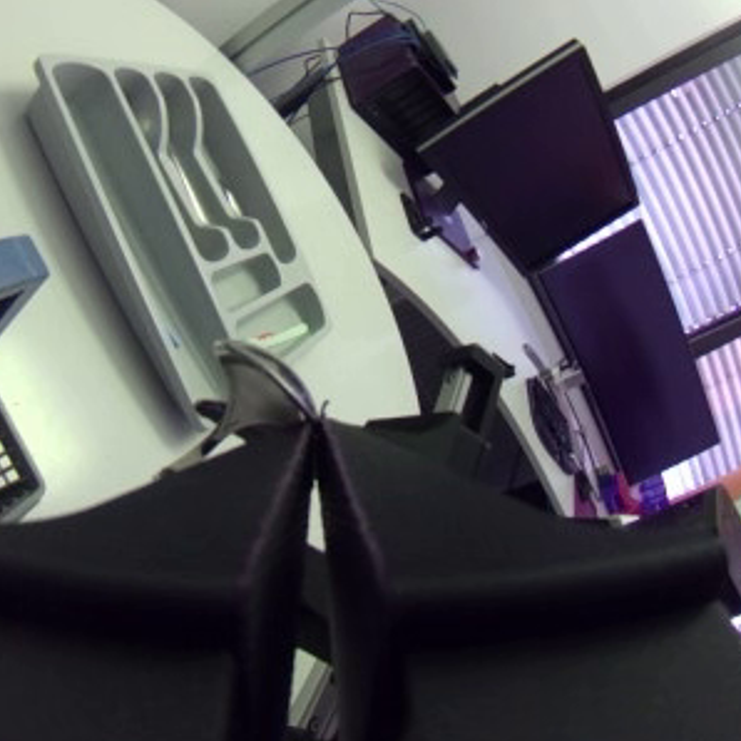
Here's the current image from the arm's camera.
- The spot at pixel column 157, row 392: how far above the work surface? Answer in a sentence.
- It's 0.0 in up.
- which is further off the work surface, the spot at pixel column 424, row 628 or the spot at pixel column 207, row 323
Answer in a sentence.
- The spot at pixel column 424, row 628 is higher.
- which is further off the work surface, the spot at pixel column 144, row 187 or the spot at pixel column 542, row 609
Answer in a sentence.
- The spot at pixel column 542, row 609 is higher.
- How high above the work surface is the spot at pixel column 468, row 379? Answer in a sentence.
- Its height is 11.2 in.
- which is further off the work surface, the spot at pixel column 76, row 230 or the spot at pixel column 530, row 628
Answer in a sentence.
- It's the spot at pixel column 530, row 628.
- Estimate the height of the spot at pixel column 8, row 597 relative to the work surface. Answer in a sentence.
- It's 11.9 in up.
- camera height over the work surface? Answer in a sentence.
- The camera is at 13.8 in.
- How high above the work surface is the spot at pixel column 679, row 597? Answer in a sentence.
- It's 13.7 in up.
